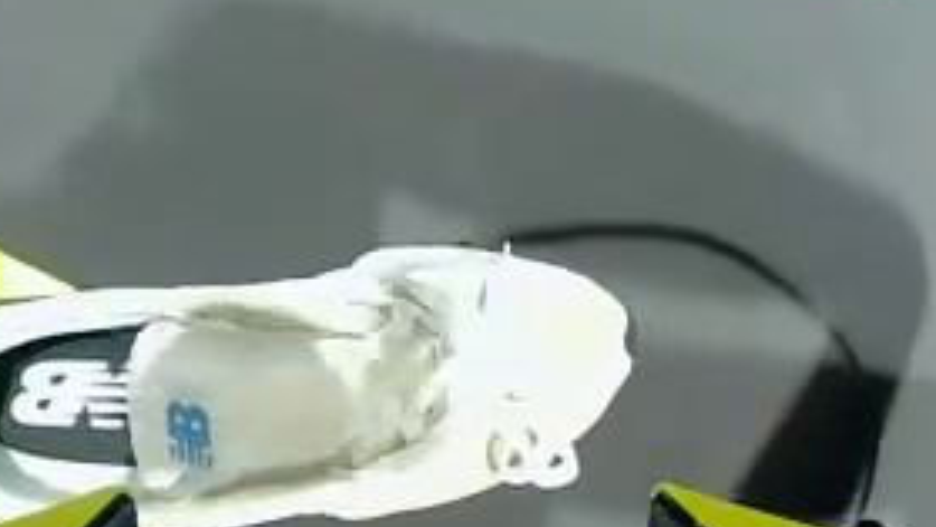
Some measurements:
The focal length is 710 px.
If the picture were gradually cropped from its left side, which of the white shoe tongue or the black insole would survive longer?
The white shoe tongue.
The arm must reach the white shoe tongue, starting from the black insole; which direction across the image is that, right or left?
Right.
